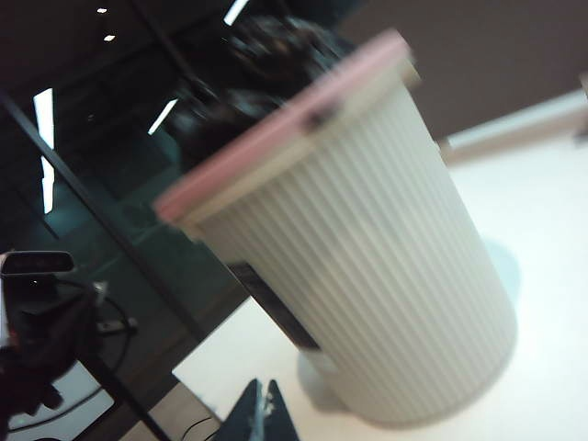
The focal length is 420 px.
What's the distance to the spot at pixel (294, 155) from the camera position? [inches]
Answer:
10.4 in
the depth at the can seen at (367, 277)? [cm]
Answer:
30.6 cm
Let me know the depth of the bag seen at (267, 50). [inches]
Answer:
13.2 in
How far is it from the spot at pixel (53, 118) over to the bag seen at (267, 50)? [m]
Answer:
3.611 m
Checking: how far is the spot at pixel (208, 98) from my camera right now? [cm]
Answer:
37.6 cm
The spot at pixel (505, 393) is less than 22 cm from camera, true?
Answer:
No
